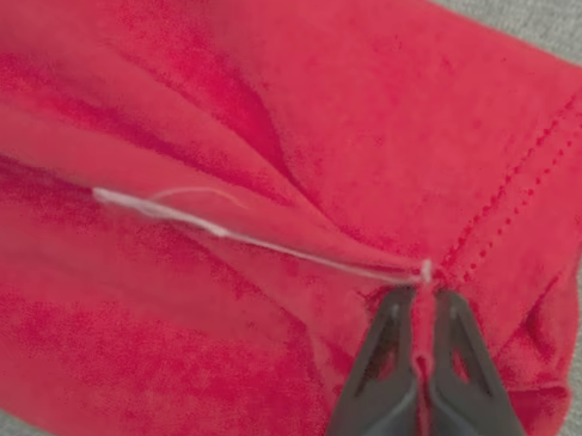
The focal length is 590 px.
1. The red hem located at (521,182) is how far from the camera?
I'd estimate 0.109 meters.
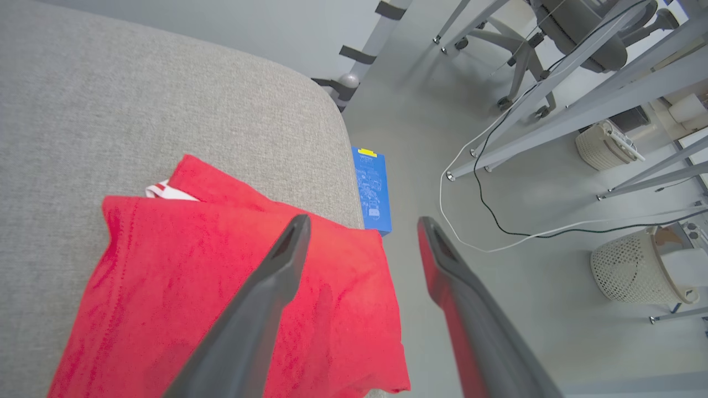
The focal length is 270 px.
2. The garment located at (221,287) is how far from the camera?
I'd estimate 0.175 meters.
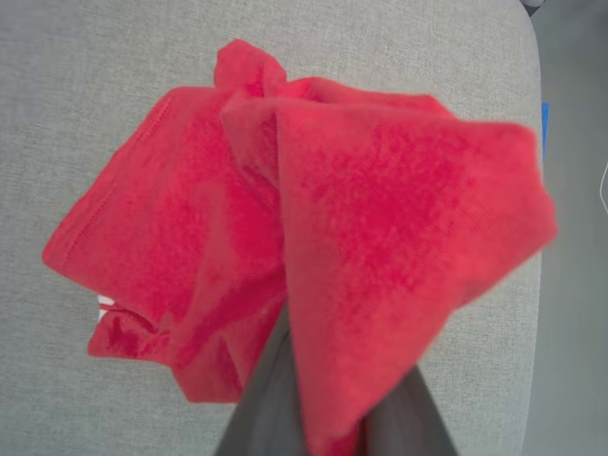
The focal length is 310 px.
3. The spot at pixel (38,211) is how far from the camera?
I'd estimate 0.186 meters.
